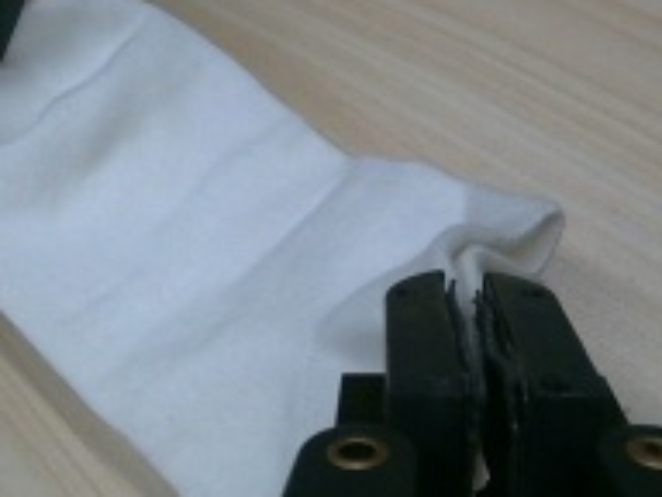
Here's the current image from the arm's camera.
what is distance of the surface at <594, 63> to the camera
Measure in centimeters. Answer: 19.0 centimeters
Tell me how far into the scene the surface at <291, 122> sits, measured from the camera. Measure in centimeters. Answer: 19.3 centimeters
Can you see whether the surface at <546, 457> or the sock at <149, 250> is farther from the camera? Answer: the sock at <149, 250>
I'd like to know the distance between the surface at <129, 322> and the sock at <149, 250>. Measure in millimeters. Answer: 19 millimeters
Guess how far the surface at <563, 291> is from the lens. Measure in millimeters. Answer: 158 millimeters
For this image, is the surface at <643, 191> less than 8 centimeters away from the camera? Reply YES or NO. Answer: NO
